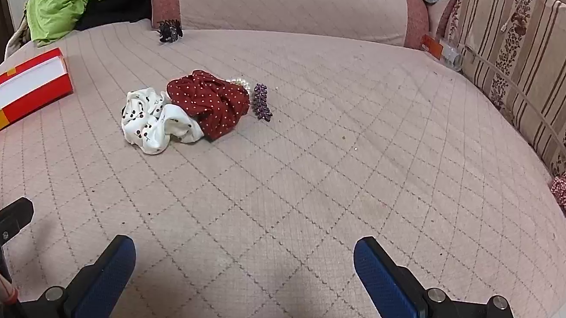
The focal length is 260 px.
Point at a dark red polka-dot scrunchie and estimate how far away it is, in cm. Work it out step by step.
Location: (217, 102)
Opposite edges: (187, 75), (236, 123)
Span in pixels = √((236 - 187)² + (123 - 75)²) = 69 px
Real span ≈ 7.4 cm
Distance from the camera = focal length · real span / span in pixels = 260 · 7.4 / 69 = 27.9 cm
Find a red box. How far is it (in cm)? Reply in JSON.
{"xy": [33, 92], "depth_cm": 29.9}
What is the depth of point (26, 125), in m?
0.29
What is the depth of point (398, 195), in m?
0.22
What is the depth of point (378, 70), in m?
0.43
